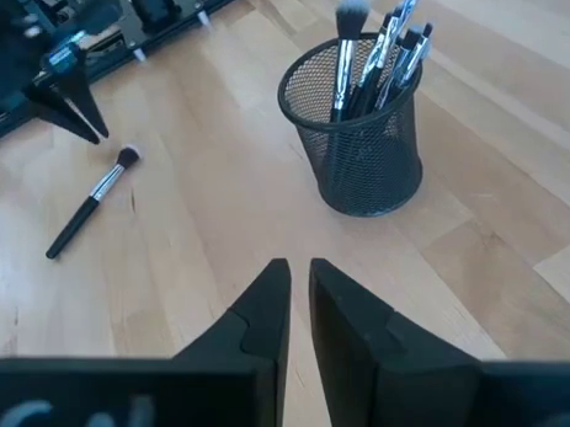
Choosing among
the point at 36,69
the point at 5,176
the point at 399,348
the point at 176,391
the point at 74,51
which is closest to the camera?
the point at 176,391

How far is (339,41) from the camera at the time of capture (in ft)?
0.905

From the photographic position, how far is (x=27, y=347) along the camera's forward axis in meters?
0.348

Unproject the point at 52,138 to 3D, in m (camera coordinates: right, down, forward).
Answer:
(-0.337, -0.109, 0.557)

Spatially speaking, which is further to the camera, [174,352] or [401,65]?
[174,352]

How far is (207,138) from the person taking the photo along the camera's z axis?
43.8 cm

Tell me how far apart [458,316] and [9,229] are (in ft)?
1.612

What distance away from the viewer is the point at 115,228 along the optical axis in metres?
0.403

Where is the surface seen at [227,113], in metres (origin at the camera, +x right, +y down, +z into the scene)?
(-0.067, -0.115, 0.454)

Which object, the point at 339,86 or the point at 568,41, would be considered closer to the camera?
the point at 339,86

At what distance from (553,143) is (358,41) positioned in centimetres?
16.3

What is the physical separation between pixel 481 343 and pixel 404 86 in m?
0.159

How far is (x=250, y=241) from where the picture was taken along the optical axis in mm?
339

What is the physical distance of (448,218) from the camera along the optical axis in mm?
295

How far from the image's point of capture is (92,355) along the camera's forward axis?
32.2cm

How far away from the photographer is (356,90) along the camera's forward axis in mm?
280

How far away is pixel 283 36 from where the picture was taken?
50.8cm

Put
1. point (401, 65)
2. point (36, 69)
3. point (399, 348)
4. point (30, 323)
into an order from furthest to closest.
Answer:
point (30, 323), point (36, 69), point (401, 65), point (399, 348)

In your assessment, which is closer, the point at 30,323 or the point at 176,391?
the point at 176,391

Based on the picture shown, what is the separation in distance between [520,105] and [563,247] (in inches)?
5.22

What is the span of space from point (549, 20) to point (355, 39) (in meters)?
0.226

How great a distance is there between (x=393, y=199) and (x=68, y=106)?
29.7 cm

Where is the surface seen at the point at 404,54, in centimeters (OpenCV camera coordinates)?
(6.7, -9.0, 22.7)
